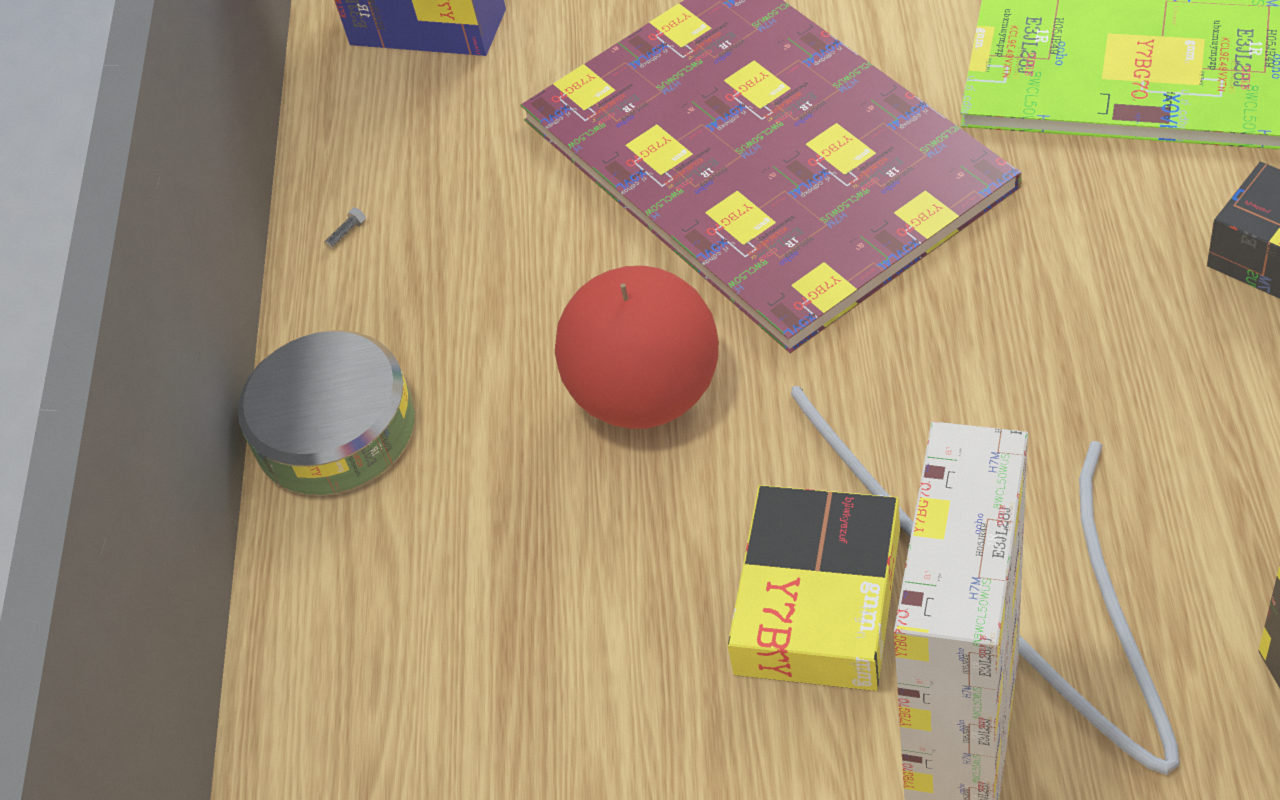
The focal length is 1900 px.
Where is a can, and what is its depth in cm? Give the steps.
Location: (327, 412)
Edge pixels: (248, 444), (405, 381)
Size in the image = √((405 - 248)² + (444 - 381)²) = 169 px
Physical size ≈ 8.3 cm
Depth = focal length · physical size / size in the image = 1900 · 8.3 / 169 = 93.3 cm
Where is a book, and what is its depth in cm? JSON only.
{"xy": [770, 158], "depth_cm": 103.6}
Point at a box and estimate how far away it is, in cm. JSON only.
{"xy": [961, 613], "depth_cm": 66.7}
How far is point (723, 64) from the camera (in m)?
1.086
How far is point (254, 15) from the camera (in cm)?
110.0
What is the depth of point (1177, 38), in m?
1.051
